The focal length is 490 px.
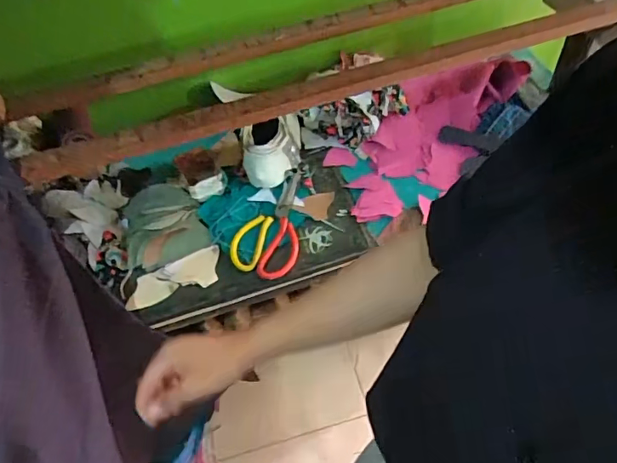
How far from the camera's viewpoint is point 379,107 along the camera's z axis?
37.81 inches

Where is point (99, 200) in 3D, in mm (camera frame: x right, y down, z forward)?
(-389, -58, 936)

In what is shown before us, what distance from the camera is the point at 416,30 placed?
3.232 ft

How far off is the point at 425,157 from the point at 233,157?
379 millimetres

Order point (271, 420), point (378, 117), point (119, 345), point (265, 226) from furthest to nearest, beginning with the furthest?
1. point (271, 420)
2. point (378, 117)
3. point (265, 226)
4. point (119, 345)

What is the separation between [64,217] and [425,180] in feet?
2.095

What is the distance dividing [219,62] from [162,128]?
17.1 cm

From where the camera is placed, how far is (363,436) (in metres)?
1.238

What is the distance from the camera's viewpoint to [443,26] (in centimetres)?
100.7

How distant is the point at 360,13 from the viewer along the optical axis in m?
0.804

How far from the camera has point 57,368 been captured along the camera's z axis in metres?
0.628

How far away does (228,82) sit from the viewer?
1035mm

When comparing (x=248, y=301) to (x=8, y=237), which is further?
(x=248, y=301)

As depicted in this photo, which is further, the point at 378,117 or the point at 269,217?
the point at 378,117

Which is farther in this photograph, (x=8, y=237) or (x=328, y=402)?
(x=328, y=402)

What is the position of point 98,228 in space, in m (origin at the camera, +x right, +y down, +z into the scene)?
(-0.367, -0.005, 0.876)

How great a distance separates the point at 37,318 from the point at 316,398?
0.807 meters

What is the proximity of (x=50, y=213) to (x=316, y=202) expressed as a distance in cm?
44.9

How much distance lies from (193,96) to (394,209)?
500 mm

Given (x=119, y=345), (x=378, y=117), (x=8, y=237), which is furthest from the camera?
(x=378, y=117)

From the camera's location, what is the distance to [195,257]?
2.698 ft

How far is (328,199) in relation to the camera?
2.878 ft

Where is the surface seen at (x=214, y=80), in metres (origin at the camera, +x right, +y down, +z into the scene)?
(-0.191, -0.309, 1.018)
